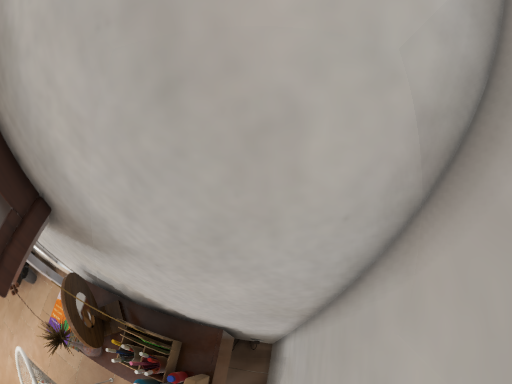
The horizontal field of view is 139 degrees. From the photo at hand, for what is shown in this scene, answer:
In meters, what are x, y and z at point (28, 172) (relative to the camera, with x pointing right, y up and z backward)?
(-0.344, 0.029, -0.184)

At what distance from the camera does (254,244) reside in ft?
0.627

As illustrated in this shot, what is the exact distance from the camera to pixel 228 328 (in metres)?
0.808

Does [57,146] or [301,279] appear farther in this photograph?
[301,279]

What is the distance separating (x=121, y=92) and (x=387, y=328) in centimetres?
26.2

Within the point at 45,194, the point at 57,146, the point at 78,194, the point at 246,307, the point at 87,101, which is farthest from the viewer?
the point at 246,307

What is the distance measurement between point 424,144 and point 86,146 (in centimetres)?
23.8

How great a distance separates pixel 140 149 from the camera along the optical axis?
127mm

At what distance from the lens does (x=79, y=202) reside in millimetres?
203

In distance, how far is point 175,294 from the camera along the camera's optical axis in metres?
0.436

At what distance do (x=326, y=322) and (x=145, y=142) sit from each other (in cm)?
36.3

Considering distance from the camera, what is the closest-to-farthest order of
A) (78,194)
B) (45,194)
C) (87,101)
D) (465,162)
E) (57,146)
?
(465,162) → (87,101) → (57,146) → (78,194) → (45,194)

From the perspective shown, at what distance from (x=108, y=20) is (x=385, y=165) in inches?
6.87

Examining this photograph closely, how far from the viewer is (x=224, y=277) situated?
0.895ft

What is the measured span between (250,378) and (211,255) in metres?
1.578

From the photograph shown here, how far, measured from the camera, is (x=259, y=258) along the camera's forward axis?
21.1 centimetres

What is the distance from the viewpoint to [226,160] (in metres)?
0.124

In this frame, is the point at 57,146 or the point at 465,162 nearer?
the point at 465,162

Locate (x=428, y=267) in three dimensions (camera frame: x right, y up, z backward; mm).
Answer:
(117, -51, -104)

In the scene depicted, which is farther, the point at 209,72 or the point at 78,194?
the point at 78,194

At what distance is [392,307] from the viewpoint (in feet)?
0.440

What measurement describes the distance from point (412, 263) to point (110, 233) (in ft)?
1.141

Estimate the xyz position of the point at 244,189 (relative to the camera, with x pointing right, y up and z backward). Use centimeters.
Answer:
(-0.8, 0.2, -14.0)
